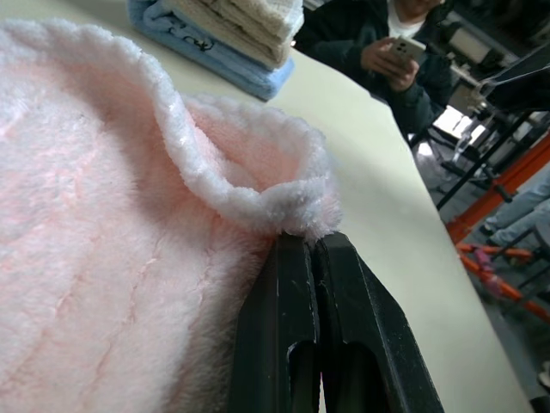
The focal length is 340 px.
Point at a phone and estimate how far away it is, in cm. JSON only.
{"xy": [406, 47], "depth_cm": 86.7}
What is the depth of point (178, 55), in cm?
31.7
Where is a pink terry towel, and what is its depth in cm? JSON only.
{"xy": [148, 197], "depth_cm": 9.8}
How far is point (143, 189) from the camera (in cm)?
9.9
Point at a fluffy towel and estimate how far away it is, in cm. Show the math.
Position in the image: (173, 30)
Opposite edges: (129, 14), (283, 82)
Span in the image = √((283 − 129)² + (82 − 14)²) = 168 px
True span ≈ 15.5 cm
Distance from the camera = focal length × true span / span in the image = 340 × 15.5 / 168 = 31.4 cm
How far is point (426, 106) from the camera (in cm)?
102.3
